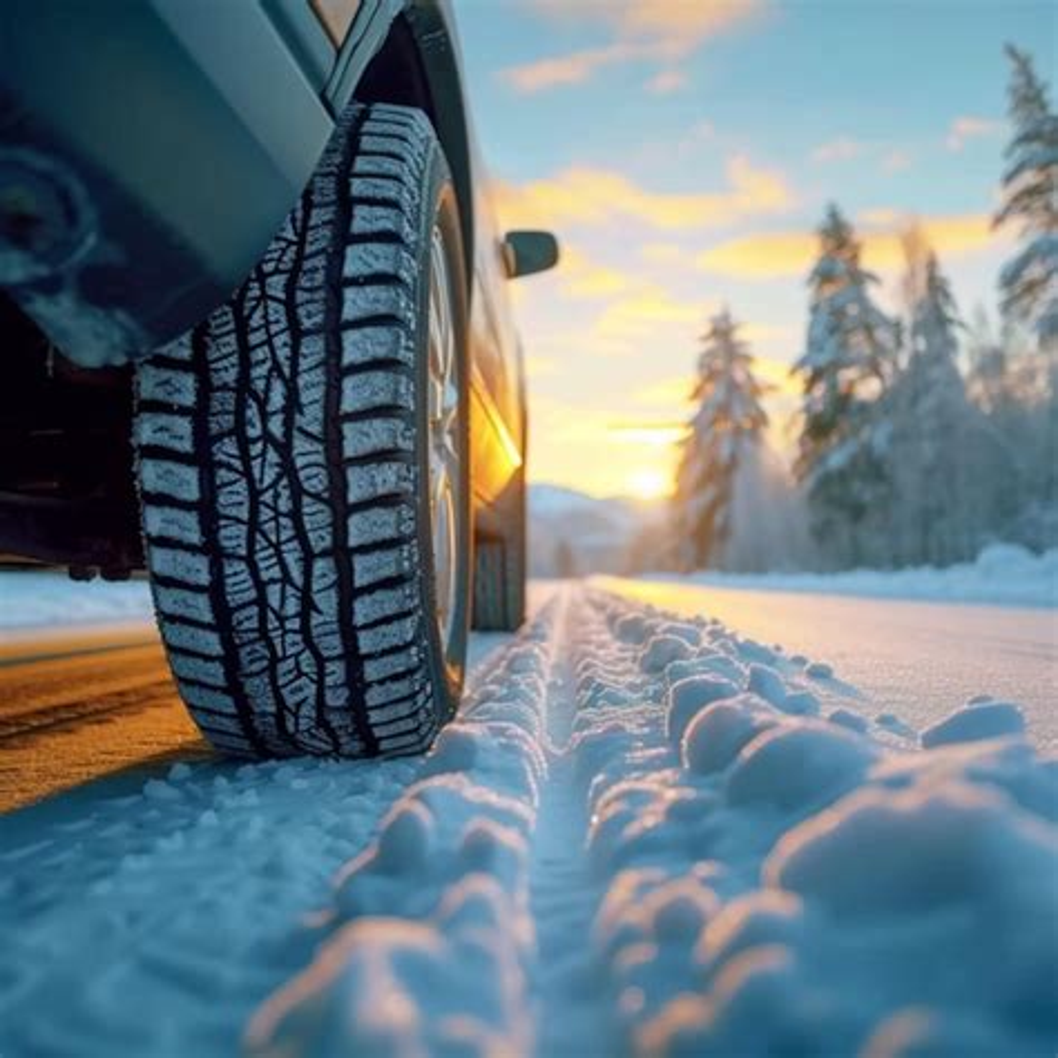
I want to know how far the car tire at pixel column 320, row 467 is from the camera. Looking through the camera, the car tire at pixel column 320, row 467 is about 5.0 ft away.
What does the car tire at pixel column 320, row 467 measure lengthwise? Based on the photo, the length of the car tire at pixel column 320, row 467 is estimated at 2.2 ft.
